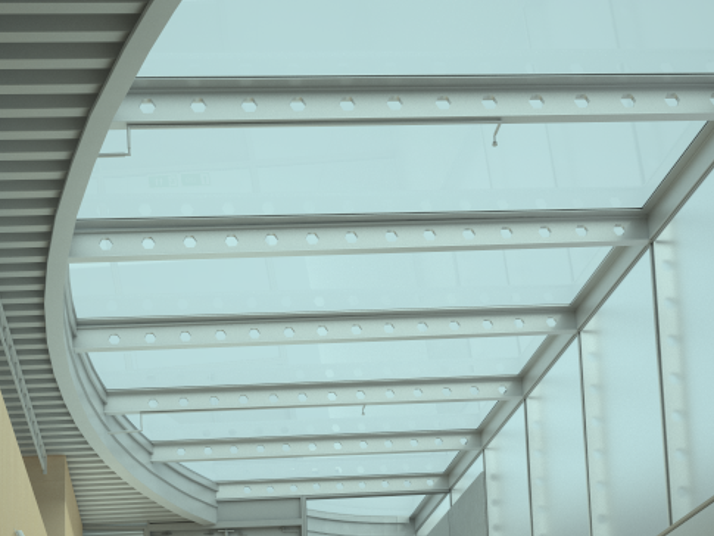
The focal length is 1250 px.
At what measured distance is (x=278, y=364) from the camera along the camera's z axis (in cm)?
1252

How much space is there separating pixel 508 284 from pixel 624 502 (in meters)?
2.19

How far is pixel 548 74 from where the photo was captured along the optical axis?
863 cm

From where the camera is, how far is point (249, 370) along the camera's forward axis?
12.6 m

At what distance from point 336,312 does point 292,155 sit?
2641mm

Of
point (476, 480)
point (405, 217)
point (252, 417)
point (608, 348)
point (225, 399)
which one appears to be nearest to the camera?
point (405, 217)

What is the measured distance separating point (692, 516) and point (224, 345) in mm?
6578

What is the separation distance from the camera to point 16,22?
6833 mm

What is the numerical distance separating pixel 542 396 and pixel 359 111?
5211 mm

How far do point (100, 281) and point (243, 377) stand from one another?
2.57 m

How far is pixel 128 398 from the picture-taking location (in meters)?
12.8

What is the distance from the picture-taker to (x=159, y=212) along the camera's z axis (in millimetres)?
9624

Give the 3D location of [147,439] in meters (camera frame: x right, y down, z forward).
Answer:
(-2.33, 1.82, 14.18)

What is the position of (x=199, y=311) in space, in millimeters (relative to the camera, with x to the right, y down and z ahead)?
(-1347, 361, 11234)

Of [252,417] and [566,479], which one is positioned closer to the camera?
[566,479]

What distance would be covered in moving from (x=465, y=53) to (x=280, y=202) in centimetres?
195

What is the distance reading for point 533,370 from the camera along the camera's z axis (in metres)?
13.1

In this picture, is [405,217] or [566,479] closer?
[405,217]

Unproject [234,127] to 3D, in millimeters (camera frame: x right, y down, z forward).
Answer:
(-740, -789, 8313)

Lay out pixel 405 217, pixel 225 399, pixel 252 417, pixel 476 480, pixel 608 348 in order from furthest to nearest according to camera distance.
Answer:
pixel 476 480 > pixel 252 417 > pixel 225 399 > pixel 608 348 > pixel 405 217

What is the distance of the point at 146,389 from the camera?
12741mm

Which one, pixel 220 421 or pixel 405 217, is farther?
pixel 220 421

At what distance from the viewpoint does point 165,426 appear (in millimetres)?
13852
